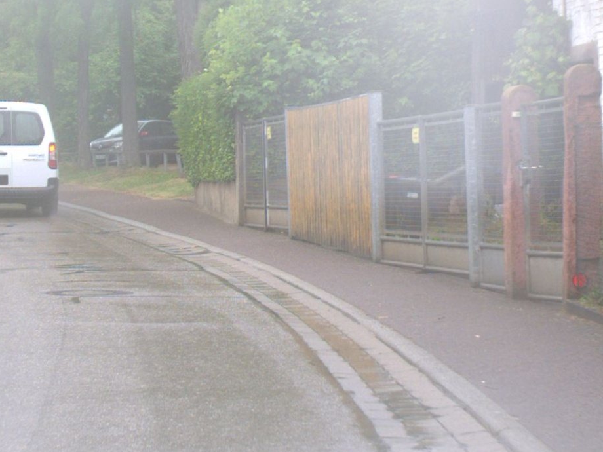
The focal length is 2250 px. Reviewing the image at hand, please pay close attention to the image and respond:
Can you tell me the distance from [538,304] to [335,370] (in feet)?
13.5

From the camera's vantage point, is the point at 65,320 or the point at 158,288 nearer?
the point at 65,320

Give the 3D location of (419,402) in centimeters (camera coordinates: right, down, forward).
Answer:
(61, 90, 1161)

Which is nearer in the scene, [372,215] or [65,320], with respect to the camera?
[65,320]

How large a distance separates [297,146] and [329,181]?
2352 mm

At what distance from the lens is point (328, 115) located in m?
25.4

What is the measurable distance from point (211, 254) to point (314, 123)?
2.38 m

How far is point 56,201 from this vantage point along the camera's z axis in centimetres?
3470

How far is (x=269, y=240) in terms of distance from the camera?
86.8ft

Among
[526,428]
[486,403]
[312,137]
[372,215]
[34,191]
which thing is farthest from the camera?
[34,191]

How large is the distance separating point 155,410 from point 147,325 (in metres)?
4.56

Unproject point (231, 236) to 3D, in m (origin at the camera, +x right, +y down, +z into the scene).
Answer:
(-0.85, 0.13, 27.42)

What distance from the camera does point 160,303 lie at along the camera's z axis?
56.7 feet

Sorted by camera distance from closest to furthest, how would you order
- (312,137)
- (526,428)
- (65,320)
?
(526,428)
(65,320)
(312,137)

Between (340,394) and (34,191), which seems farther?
(34,191)

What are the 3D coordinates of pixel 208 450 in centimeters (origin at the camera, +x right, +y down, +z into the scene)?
(-41, 98, 987)

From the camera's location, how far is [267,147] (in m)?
30.1

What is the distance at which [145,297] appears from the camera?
1828 cm

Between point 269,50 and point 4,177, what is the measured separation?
5.59 metres

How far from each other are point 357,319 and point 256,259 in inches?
287

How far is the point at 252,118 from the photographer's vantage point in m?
30.4

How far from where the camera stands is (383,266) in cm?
2206

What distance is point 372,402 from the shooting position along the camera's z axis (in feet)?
38.4
